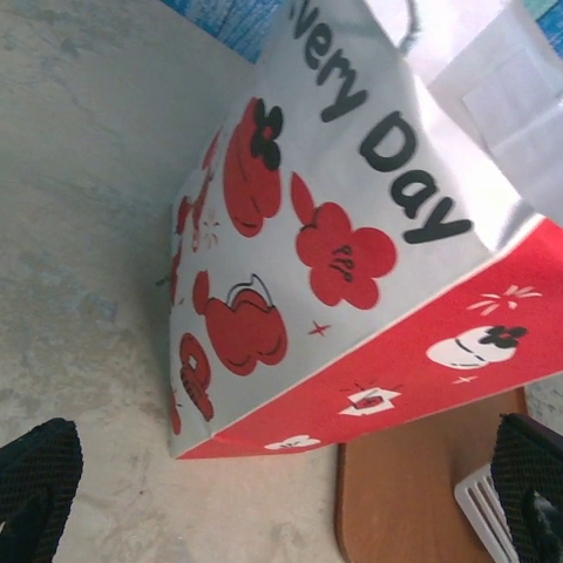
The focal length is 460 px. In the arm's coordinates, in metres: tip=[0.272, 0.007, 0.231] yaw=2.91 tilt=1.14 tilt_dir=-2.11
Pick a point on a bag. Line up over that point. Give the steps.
Bag: pixel (368, 282)
Spot straight below the gripper: (69, 525)
Error right in the image ≈ 0.043 m
Error up in the image ≈ 0.062 m
Image right, in the arm's axes = (cos(yaw), sin(yaw)) = (cos(2.91), sin(2.91)) = (-0.973, 0.230)
Image up, in the arm's axes = (-sin(yaw), cos(yaw)) = (-0.230, -0.973)
Move = error right × image right + error up × image up = 0.043 × (-0.973, 0.230) + 0.062 × (-0.230, -0.973) = (-0.056, -0.050) m
Target = tip + move = (0.272, 0.007) + (-0.056, -0.050) = (0.216, -0.043) m
Distance to move = √((-0.056)² + (-0.050)²) = 0.075 m
Lined up before the move (within 0.02 m)? 0.075 ≥ 0.02, so no
